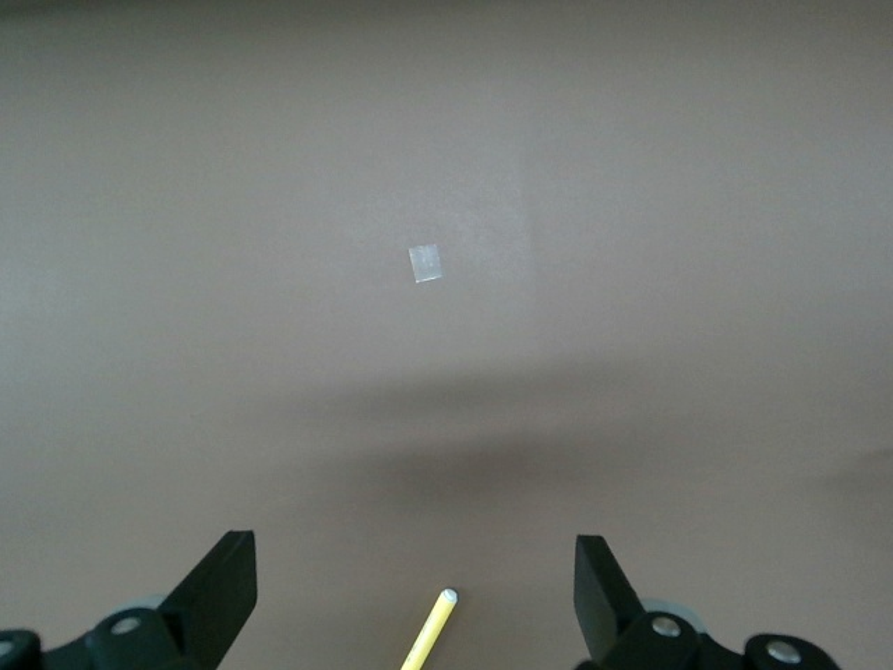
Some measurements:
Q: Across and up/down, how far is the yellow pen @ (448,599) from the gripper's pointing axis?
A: right: 0.008 metres; down: 0.200 metres
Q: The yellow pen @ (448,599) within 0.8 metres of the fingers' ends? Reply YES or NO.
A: YES
